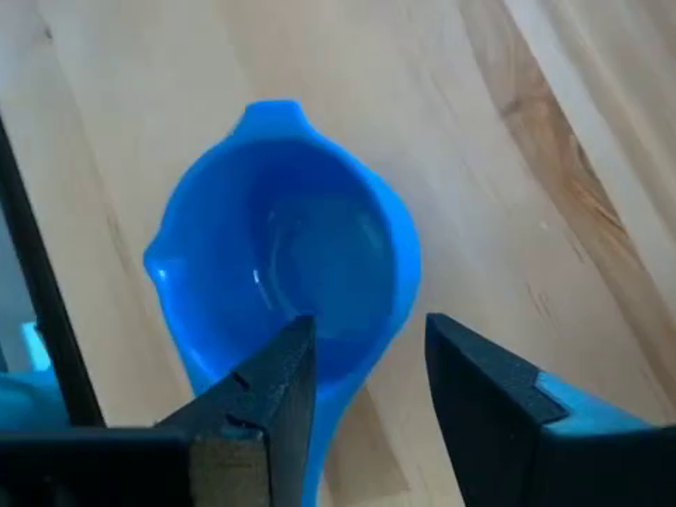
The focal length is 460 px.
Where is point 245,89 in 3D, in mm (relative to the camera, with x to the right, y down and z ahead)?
(-36, -64, 177)

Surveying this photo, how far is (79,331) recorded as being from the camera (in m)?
0.220

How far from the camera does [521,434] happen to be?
0.063 metres

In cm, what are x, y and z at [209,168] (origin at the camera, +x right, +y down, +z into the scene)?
(-3.6, -2.4, 12.8)

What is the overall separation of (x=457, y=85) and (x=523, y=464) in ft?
0.386

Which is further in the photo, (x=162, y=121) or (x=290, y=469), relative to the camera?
(x=162, y=121)

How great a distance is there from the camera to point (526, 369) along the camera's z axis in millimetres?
76

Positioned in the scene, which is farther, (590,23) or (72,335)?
(72,335)

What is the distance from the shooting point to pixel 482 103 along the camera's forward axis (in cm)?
14.3

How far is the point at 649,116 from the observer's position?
0.413ft

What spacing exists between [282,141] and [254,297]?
0.213 feet

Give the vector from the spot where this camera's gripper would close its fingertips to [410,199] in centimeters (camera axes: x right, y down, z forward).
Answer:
(1.5, -3.7, 4.4)

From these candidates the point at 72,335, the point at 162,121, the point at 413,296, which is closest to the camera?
the point at 413,296

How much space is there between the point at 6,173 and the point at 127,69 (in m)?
0.098

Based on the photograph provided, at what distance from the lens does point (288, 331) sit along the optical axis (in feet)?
0.305

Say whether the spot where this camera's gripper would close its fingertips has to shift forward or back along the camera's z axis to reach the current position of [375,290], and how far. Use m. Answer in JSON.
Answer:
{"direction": "forward", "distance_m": 0.046}

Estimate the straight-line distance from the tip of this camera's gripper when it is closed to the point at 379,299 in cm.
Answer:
4.5

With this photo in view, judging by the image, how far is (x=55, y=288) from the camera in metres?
0.225

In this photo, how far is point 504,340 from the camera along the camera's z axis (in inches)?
5.64

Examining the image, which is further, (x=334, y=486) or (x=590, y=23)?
(x=334, y=486)

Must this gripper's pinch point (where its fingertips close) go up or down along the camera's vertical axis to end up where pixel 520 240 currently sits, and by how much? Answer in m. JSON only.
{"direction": "up", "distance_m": 0.023}

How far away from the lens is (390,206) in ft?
0.392

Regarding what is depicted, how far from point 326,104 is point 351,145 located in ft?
0.059

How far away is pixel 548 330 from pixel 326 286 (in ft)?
0.238

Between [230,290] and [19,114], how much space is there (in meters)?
0.171

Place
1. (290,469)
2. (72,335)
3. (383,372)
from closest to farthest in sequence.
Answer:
(290,469) < (383,372) < (72,335)

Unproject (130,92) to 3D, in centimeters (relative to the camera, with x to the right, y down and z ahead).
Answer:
(-9.2, -7.2, 20.1)
